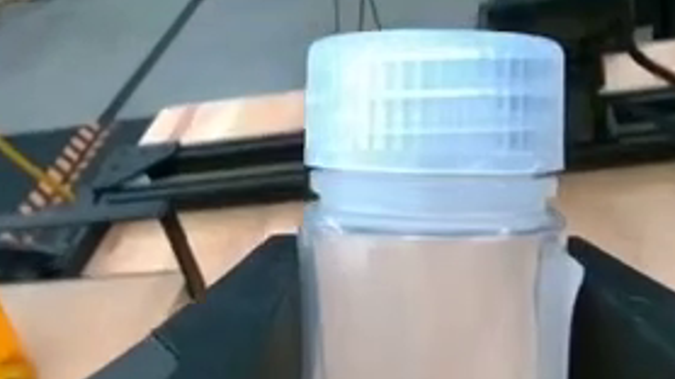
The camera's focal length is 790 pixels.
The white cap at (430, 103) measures 1.6 cm across.
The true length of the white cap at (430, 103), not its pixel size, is 3.2 cm.
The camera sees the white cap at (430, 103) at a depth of 9.2 cm.
